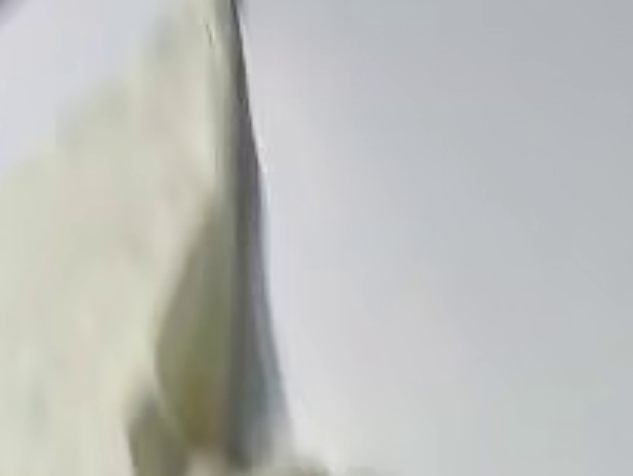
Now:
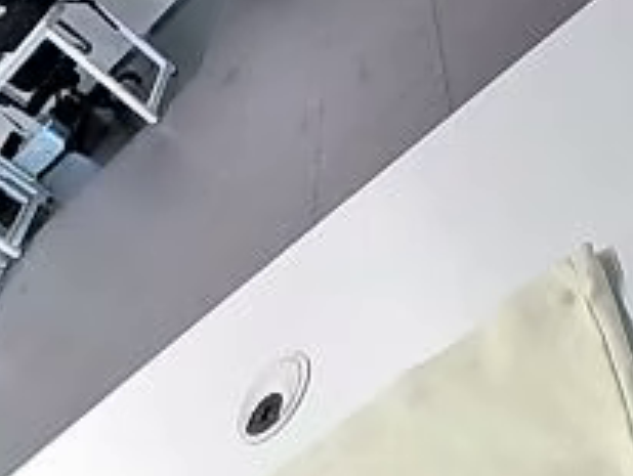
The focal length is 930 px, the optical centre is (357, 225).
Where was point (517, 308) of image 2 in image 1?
[156, 43]
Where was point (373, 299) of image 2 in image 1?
[48, 55]
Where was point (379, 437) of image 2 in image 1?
[32, 181]
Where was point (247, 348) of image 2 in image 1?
out of view
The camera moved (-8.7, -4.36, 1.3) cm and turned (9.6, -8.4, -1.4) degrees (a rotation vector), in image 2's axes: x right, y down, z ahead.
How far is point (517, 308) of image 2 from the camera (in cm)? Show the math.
Match in image 1: (156, 43)
Lens distortion: small
With the camera's turn undone = (156, 43) rotated by (-9.6, 8.4, 1.4) degrees = (300, 200)
Shift in x = 300 - 517 = -217 px
Pixels from centre = 300 - 357 = -57 px
Depth = (focal length * move right - pixels from centre * move ahead) / shift = (930 * (-8.7) - (-57) * 1.3) / (-217) = (-8091 - (-74.1)) / (-217) = -8016.9 / (-217) = 36.9 cm
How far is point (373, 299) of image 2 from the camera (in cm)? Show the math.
Match in image 1: (48, 55)
Lens distortion: small
With the camera's turn undone = (48, 55) rotated by (-9.6, 8.4, 1.4) degrees = (199, 211)
Shift in x = 199 - 373 = -174 px
Pixels from centre = 199 - 357 = -158 px
Depth = (focal length * move right - pixels from centre * move ahead) / shift = (930 * (-8.7) - (-158) * 1.3) / (-174) = (-8091 - (-205.4)) / (-174) = -7885.6 / (-174) = 45.3 cm
